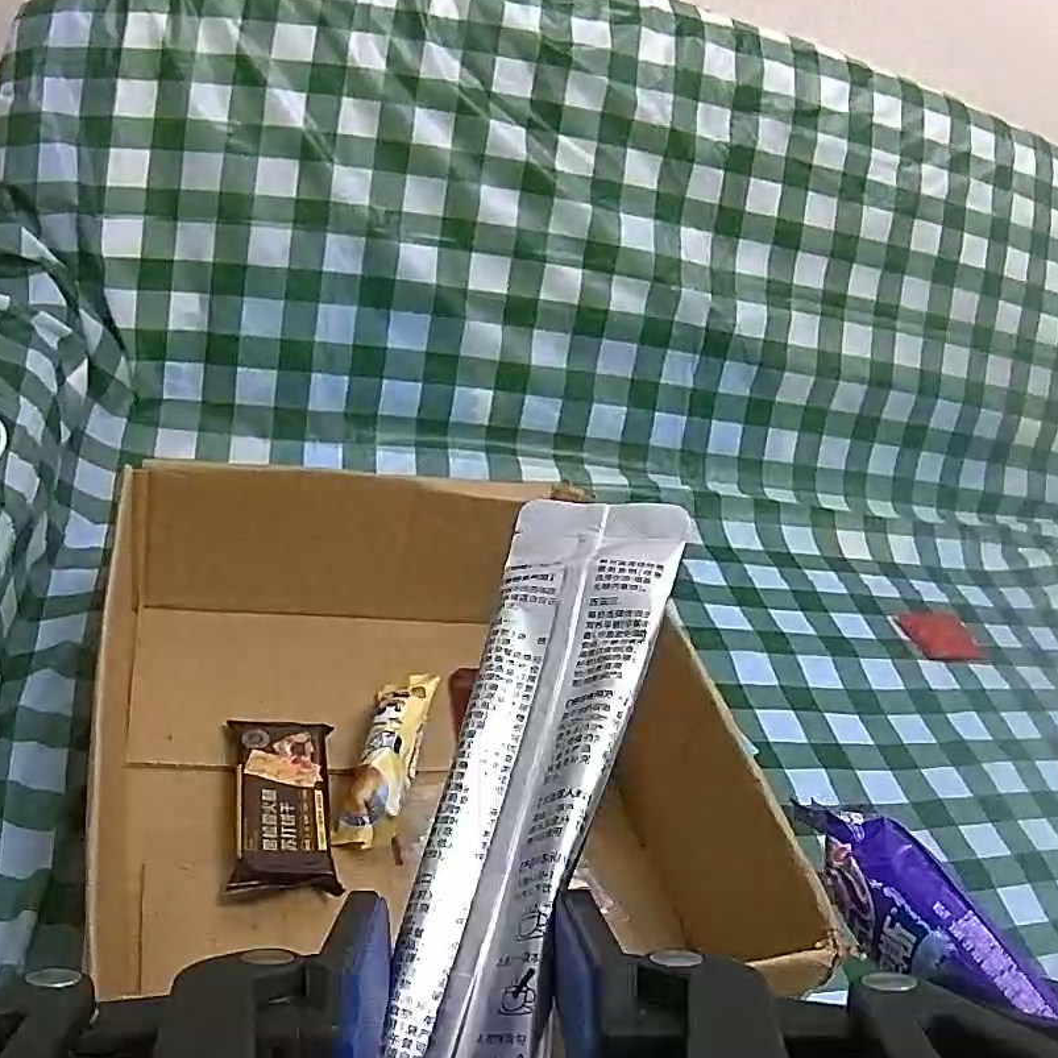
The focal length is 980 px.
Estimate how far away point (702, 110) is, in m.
0.726
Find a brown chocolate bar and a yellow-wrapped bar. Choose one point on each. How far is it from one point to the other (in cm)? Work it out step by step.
Brown chocolate bar: pixel (278, 807), depth ≈ 46.2 cm
Yellow-wrapped bar: pixel (386, 760), depth ≈ 49.3 cm
Offset in the image plane ≈ 5.4 cm
Depth offset = 49.3 - 46.2 = 3.1 cm
Total distance = sqrt(offset in the image plane^2 + depth offset^2) = sqrt(5.4^2 + 3.1^2) = 6.2 cm
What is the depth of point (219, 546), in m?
0.564
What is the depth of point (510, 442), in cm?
83.5
